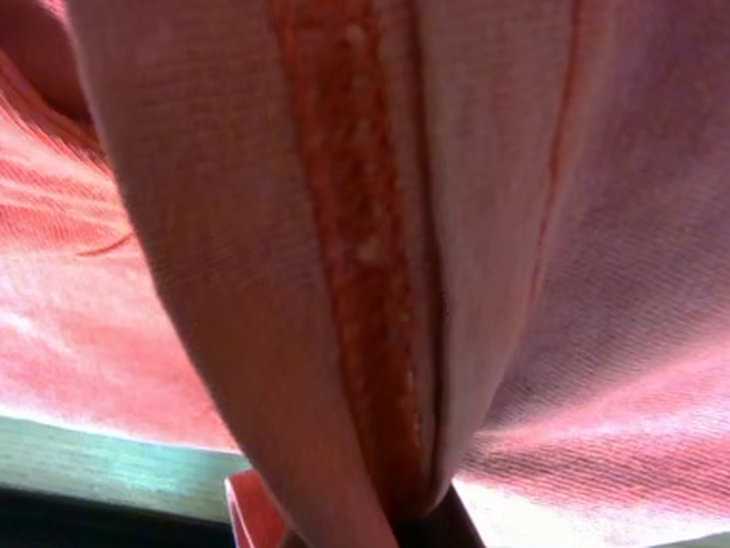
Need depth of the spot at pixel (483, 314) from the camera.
8.7 cm.
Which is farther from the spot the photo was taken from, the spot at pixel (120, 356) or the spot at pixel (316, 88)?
The spot at pixel (120, 356).
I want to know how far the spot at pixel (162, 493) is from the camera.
21.5 cm.
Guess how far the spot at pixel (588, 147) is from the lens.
8.0 cm.
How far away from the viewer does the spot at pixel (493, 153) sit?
7.4 cm.
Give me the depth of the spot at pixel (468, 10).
6.5 cm.
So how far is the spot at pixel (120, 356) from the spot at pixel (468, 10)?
10.6 cm.
